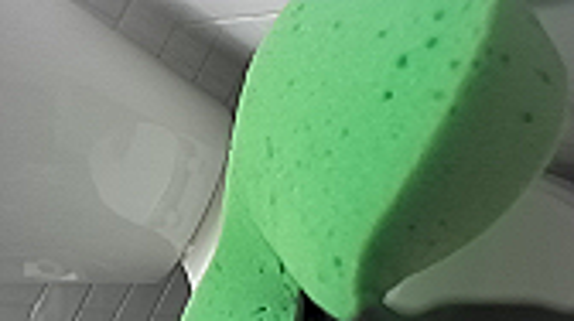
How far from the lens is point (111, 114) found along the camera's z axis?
0.391m

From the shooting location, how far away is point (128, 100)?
39.9 centimetres

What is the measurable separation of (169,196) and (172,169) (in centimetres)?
4.2

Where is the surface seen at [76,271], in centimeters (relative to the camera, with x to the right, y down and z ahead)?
(-29.3, 15.8, 43.1)

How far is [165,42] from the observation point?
0.535 metres

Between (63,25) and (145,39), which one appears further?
(145,39)

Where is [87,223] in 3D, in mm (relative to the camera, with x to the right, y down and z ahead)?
(-265, 84, 411)

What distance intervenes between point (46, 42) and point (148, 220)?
0.847 feet

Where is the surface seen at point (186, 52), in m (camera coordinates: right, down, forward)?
(-0.172, -0.206, 0.554)

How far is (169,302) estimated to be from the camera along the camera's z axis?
72.4 cm

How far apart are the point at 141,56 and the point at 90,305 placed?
54.9 cm

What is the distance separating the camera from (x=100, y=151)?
395 mm

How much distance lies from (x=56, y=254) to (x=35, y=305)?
0.928ft

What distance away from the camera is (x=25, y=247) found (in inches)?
15.32

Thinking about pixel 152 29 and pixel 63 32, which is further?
pixel 152 29

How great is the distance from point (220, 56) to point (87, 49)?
251mm

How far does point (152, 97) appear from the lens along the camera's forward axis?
0.416 meters

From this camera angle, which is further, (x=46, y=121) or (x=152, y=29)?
(x=152, y=29)

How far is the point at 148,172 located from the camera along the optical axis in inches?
16.73

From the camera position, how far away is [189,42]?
55.1cm

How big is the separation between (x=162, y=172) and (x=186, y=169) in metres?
0.034
